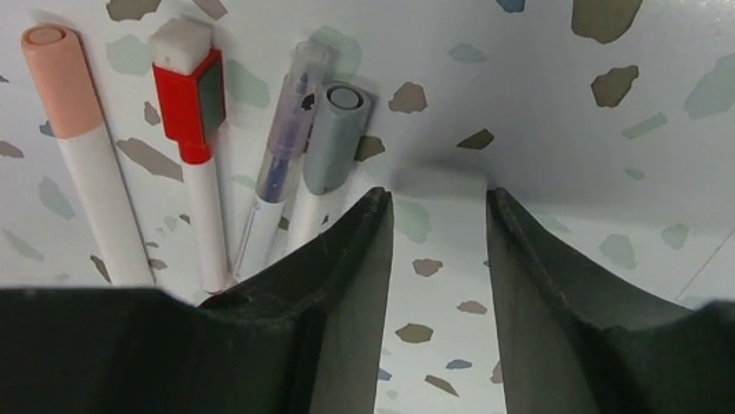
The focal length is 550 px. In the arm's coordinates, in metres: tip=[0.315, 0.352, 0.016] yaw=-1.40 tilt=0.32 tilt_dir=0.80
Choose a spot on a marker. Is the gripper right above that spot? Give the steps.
Marker: at (51, 47)
Going straight down, the gripper lands at: (440, 186)
Gap right in the picture: about -0.099 m
Gap up in the picture: about 0.039 m
Picture right, in the arm's axes = (cos(yaw), sin(yaw)) = (cos(-1.40), sin(-1.40)) = (0.170, -0.985)
Picture up, in the arm's axes = (-sin(yaw), cos(yaw)) = (0.985, 0.170)
Move = gap right * picture right + gap up * picture up = -0.099 * (0.170, -0.985) + 0.039 * (0.985, 0.170) = (0.022, 0.104) m
Target = tip + move = (0.315, 0.352) + (0.022, 0.104) = (0.337, 0.456) m
Distance to move = sqrt(0.022^2 + 0.104^2) = 0.106 m
Lined up (within 0.02 m)? 0.106 >= 0.02, so no
